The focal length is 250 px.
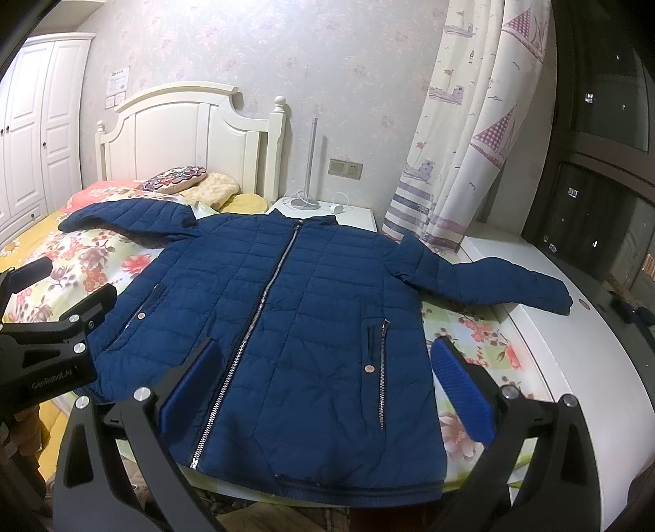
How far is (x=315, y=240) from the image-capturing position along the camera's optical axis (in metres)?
0.590

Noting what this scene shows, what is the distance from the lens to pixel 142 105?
3.467ft

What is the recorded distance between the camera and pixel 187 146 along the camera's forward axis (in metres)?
1.233

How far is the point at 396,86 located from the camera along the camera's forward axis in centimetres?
102.4

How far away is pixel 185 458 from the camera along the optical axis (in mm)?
164

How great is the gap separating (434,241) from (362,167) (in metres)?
0.760

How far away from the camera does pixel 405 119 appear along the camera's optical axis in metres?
1.112

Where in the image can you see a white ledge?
(573, 348)

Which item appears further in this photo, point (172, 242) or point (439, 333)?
point (172, 242)

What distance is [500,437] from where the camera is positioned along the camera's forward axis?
47 mm

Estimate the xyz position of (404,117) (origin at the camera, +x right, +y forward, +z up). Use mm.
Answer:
(409, 1109, 795)

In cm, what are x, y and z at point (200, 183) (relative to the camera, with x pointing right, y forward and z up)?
(-64.9, 113.9, 44.3)

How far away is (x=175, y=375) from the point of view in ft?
0.252

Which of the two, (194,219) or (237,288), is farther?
(194,219)

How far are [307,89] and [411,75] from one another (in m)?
0.556

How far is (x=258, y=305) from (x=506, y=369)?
439mm

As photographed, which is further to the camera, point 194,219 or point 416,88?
point 416,88

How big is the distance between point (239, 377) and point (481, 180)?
68.9 cm
